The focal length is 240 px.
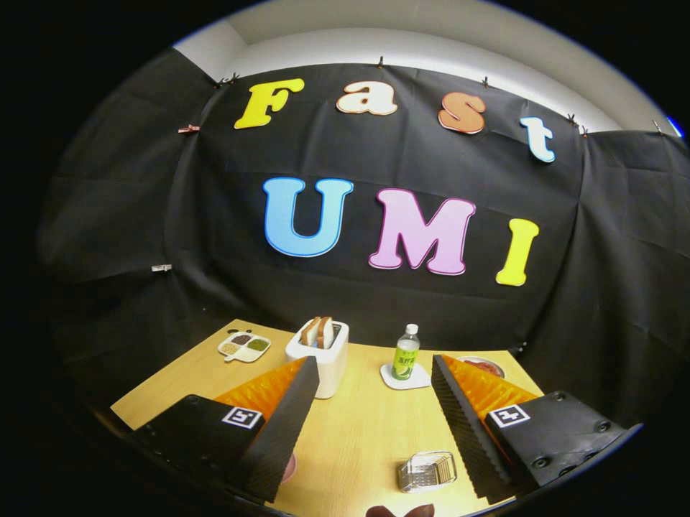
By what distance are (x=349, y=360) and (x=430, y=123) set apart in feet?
3.578

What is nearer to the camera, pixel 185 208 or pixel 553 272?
pixel 553 272

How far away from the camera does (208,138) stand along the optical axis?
90.1cm

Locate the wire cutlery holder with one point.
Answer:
[427,470]

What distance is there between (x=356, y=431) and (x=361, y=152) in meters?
1.011

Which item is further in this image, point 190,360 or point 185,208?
point 185,208

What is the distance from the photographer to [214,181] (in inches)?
36.28

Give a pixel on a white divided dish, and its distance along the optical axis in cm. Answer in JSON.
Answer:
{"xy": [244, 347], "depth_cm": 69.5}

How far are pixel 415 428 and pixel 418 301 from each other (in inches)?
22.19

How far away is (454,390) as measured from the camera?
0.088m

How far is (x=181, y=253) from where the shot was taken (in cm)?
92.4

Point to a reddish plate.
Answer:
(484, 367)

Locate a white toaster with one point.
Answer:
(320, 356)

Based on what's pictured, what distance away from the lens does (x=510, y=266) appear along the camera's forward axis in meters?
0.800

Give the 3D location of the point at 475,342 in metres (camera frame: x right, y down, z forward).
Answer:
(0.558, 0.420, 0.851)

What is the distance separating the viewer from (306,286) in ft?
3.019

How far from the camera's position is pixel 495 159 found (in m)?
0.752

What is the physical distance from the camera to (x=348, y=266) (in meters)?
0.887

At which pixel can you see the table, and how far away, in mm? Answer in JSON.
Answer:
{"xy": [360, 431], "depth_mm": 382}

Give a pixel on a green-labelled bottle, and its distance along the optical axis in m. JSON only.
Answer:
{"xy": [406, 352], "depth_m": 0.577}

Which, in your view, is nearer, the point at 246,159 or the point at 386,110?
the point at 386,110

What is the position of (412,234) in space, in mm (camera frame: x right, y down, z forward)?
(248, -104, 840)

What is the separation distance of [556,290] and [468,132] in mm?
936
